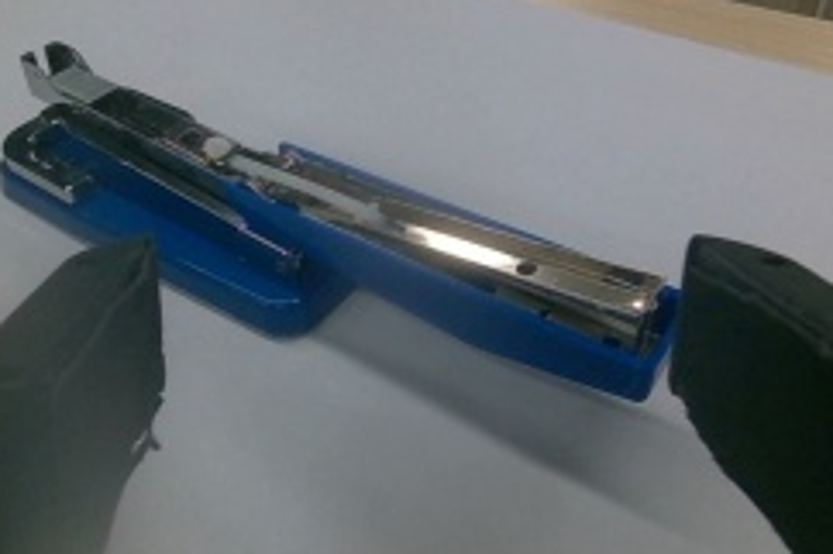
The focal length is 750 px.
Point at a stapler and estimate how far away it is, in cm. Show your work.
Position in the image: (311, 225)
Edge pixels: (295, 330), (358, 170)
Apparent span = sqrt((358 - 295)**2 + (330 - 170)**2) = 172 px
True span ~ 4.4 cm
Depth = focal length * true span / apparent span = 750 * 4.4 / 172 = 19.2 cm
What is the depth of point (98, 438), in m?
0.075
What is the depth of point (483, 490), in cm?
16.0
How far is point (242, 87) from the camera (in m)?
0.300
